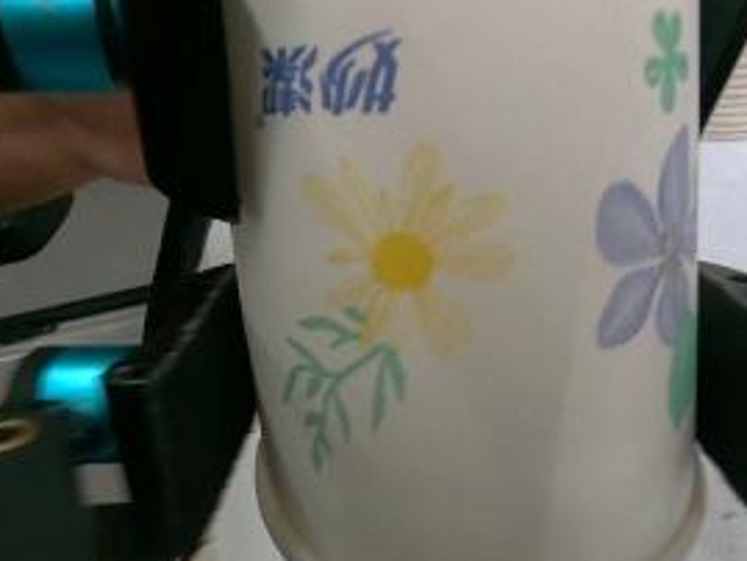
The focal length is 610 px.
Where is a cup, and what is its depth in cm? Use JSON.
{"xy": [465, 234], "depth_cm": 7.3}
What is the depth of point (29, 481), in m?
0.06
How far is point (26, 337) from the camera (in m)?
1.44
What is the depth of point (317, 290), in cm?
8.1
